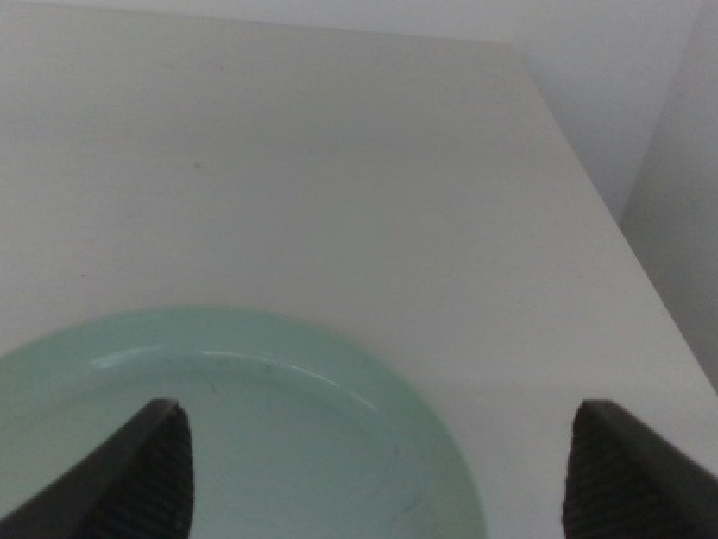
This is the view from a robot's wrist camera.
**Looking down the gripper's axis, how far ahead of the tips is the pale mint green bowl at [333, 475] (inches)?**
4.8 inches

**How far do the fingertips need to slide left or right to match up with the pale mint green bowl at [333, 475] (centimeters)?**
left by 1.0 centimeters

